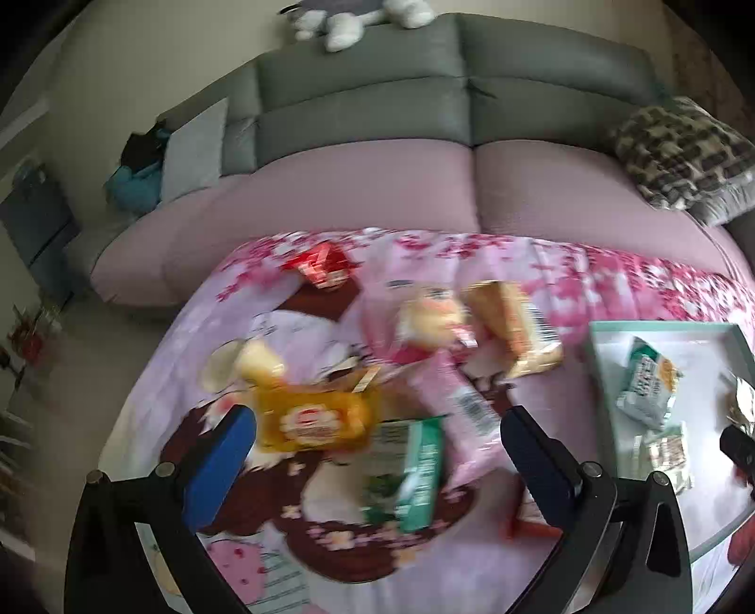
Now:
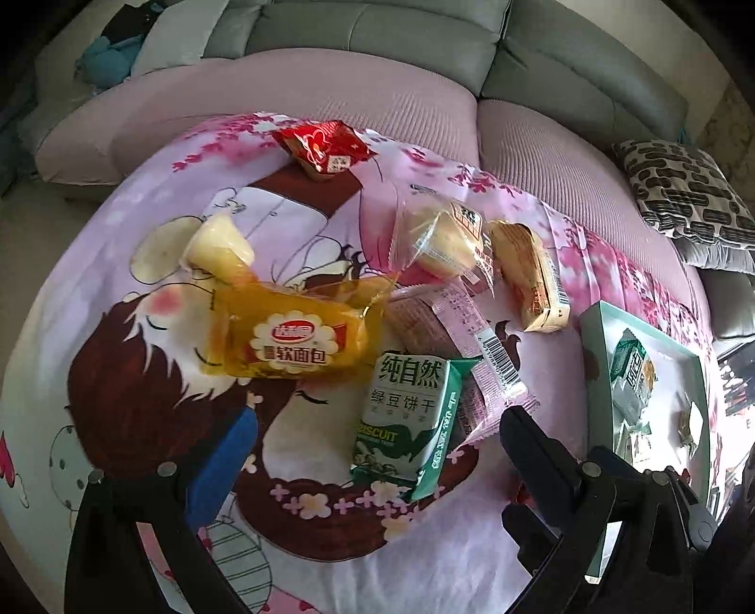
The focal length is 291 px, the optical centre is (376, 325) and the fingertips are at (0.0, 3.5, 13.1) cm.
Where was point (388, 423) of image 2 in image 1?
[381, 474]
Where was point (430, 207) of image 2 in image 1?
[405, 299]
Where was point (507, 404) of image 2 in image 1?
[487, 447]
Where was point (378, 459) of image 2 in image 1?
[376, 500]
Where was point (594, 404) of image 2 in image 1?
[604, 427]
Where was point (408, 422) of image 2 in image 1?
[392, 472]
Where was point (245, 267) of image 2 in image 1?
[278, 376]
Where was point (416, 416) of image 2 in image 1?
[396, 466]
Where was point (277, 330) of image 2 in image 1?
[297, 417]
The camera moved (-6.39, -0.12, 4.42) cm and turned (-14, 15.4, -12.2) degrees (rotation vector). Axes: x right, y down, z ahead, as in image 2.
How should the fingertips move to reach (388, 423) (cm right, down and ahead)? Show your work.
In image 1: (381, 474)
Lens distortion: small
Without the rotation = (381, 474) rotated by (14, -15.4, 12.2) degrees = (281, 387)
Disparity in x = 281 − 388 = -107 px
Pixels from centre = 281 − 376 = -95 px
Depth = (focal length × move right − pixels from centre × move ahead) / disparity = (291 × (-6.39) − (-95) × 4.42) / (-107) = (-1859.49 − (-419.9)) / (-107) = -1439.59 / (-107) = 13.5 cm
Right of the camera ≈ 0.6 cm
Down from the camera ≈ 4.8 cm
Offset = (right, down, depth) − fingertips = (0.6, 4.8, 13.5) − (0.0, 3.5, 13.1) = (0.6, 1.3, 0.4) cm
Would the fingertips close on that exact spot? maybe
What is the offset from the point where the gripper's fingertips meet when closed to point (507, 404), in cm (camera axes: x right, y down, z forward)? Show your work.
In image 1: (487, 447)
Lens distortion: large, but it mostly cancels out here
Without the rotation = (487, 447) rotated by (14, -15.4, 12.2) degrees = (382, 376)
Disparity in x = 382 − 507 = -125 px
Pixels from centre = 382 − 376 = 6 px
Depth = (focal length × move right − pixels from centre × move ahead) / disparity = (291 × (-6.39) − 6 × 4.42) / (-125) = (-1859.49 − 26.52) / (-125) = -1886.01 / (-125) = 15.1 cm
Right of the camera ≈ 7.6 cm
Down from the camera ≈ 4.5 cm
Offset = (right, down, depth) − fingertips = (7.6, 4.5, 15.1) − (0.0, 3.5, 13.1) = (7.6, 1.0, 2.0) cm
Would the fingertips close on that exact spot? no
